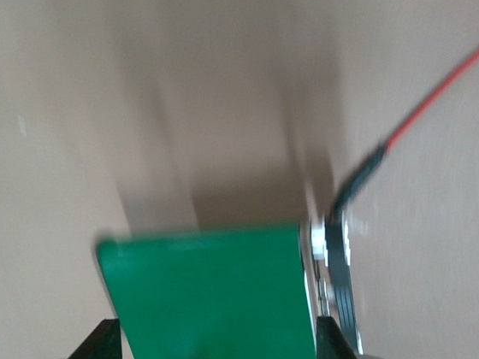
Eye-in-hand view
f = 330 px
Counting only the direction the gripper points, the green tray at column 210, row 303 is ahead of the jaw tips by 2.4 inches.
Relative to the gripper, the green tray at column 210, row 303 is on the left.
